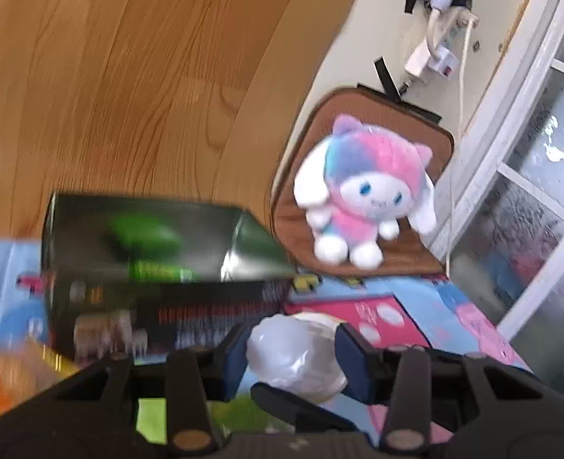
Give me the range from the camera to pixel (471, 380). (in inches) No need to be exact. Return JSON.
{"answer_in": 3}

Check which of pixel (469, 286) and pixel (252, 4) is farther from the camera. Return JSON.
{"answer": "pixel (469, 286)"}

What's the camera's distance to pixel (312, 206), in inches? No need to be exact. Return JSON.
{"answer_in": 19}

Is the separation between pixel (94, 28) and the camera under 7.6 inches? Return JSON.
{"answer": false}

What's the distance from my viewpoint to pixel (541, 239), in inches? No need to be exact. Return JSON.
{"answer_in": 23}

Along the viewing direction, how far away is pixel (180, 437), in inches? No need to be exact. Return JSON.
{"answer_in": 2}

